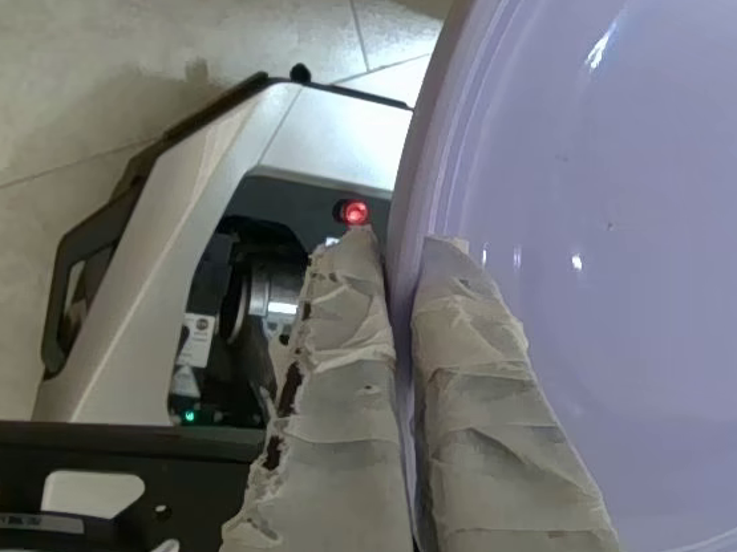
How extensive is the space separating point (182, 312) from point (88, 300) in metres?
0.104

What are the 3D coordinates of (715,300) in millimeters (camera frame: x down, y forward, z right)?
(6, 196, 77)

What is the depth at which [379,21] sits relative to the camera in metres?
1.126

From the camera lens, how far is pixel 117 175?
3.456 feet

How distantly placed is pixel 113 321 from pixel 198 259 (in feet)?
0.348

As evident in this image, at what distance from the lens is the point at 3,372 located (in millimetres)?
1059

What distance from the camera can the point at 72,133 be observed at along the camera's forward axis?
1.023 meters

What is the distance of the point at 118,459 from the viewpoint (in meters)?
0.288

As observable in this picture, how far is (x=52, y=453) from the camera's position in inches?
11.00

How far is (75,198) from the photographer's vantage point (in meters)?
1.041

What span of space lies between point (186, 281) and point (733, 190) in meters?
0.737

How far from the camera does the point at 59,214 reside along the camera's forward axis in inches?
40.91

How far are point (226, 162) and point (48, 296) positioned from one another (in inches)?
14.16

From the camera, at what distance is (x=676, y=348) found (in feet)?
0.644

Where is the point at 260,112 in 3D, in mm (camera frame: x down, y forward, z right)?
(-161, 851, -106)

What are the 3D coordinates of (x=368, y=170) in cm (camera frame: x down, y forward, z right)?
(-11.1, 91.9, -0.1)
